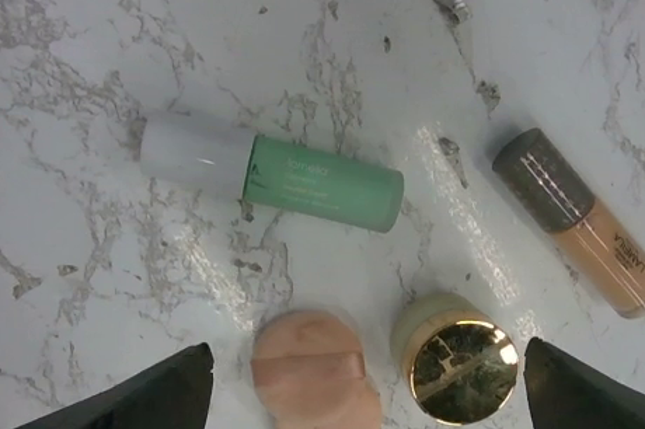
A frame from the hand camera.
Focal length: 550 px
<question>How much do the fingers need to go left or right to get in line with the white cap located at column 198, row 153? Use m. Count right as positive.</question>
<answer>-0.074</answer>
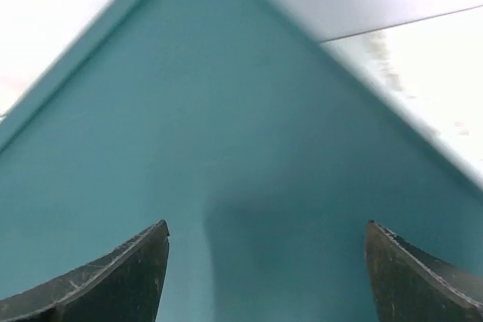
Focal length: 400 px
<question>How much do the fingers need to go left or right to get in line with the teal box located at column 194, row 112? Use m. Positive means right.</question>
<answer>-0.033</answer>
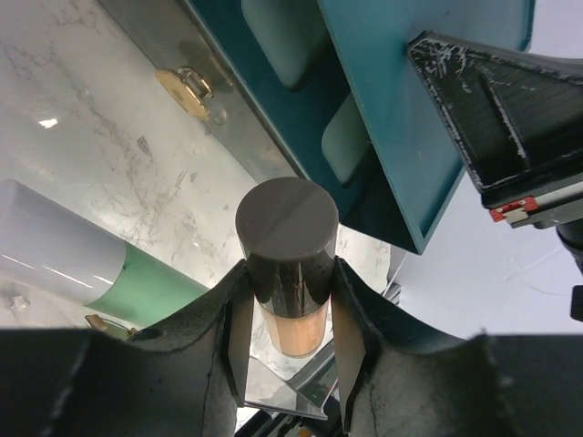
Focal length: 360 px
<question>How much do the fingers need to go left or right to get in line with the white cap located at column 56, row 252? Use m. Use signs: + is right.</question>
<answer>-0.078</answer>
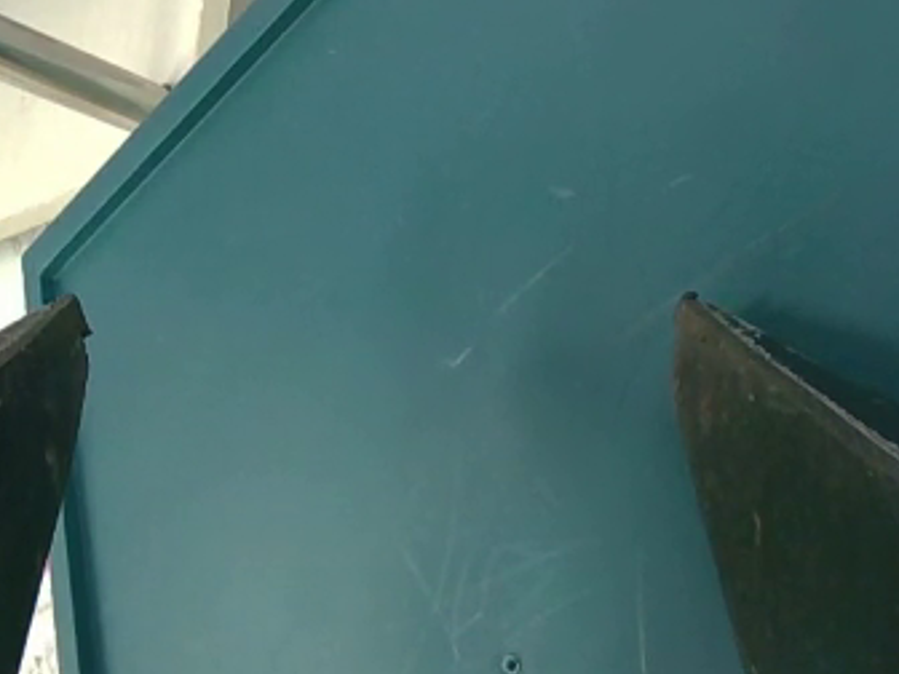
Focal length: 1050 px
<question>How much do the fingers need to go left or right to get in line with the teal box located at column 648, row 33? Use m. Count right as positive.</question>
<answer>0.046</answer>
